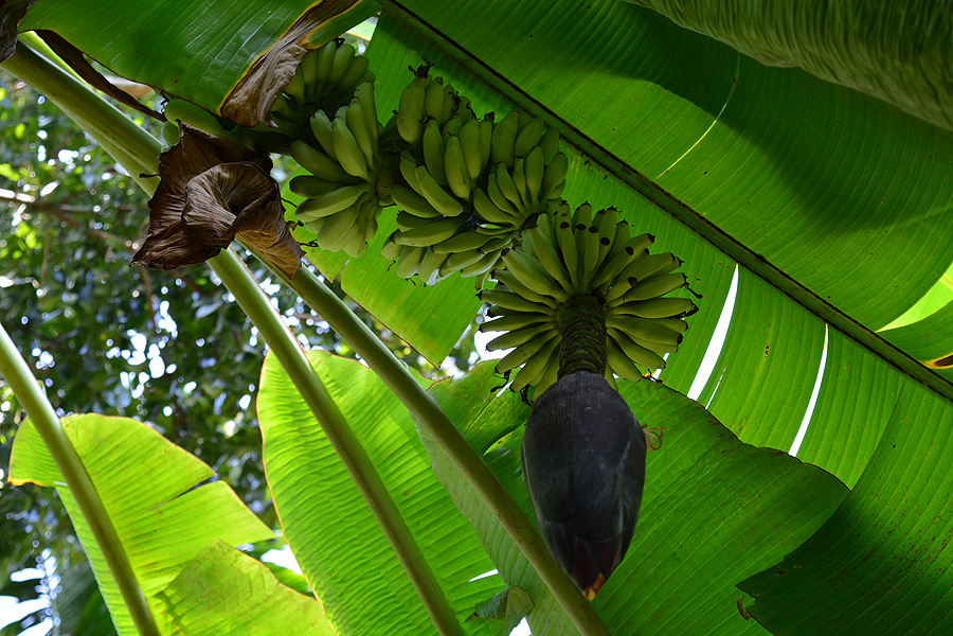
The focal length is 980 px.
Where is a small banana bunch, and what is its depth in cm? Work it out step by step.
Pixel: (464, 181)
Opposite edges: (434, 283), (468, 101)
Size in the image = sqrt((468 - 434)**2 + (283 - 101)**2) = 185 px
Actual size ~ 26.6 cm
Depth = focal length * actual size / size in the image = 980 * 26.6 / 185 = 140.9 cm
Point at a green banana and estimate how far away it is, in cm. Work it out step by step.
Pixel: (659, 307)
Opposite edges: (615, 308), (697, 306)
Size in the image = sqrt((697 - 615)**2 + (308 - 306)**2) = 82 px
Actual size ~ 10.9 cm
Depth = focal length * actual size / size in the image = 980 * 10.9 / 82 = 130.3 cm
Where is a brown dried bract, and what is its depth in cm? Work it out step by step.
Pixel: (215, 207)
Opposite edges: (156, 192), (287, 224)
Size in the image = sqrt((287 - 156)**2 + (224 - 192)**2) = 135 px
Actual size ~ 17.2 cm
Depth = focal length * actual size / size in the image = 980 * 17.2 / 135 = 124.9 cm
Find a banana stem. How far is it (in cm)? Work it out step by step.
Pixel: (582, 336)
Opposite edges: (580, 370), (585, 296)
Size in the image = sqrt((585 - 580)**2 + (370 - 296)**2) = 74 px
Actual size ~ 8.6 cm
Depth = focal length * actual size / size in the image = 980 * 8.6 / 74 = 113.9 cm
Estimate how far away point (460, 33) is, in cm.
150.8
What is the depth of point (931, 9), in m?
0.81
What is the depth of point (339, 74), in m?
1.43
